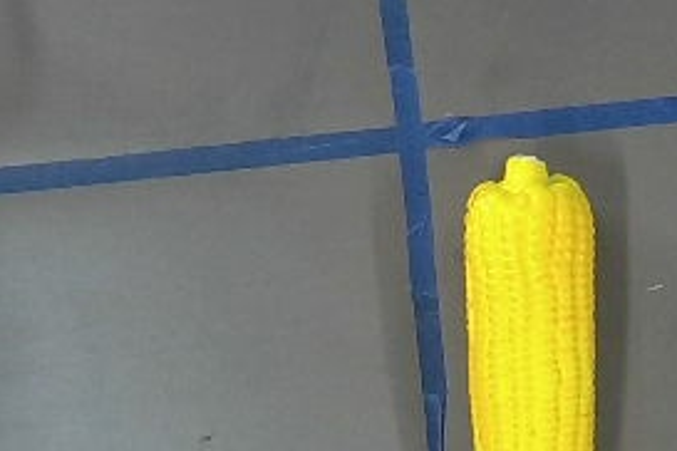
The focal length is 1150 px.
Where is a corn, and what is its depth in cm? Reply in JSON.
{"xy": [526, 224], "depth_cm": 40.6}
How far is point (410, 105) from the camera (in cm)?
44.1
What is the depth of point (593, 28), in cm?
43.9
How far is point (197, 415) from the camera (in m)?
0.462
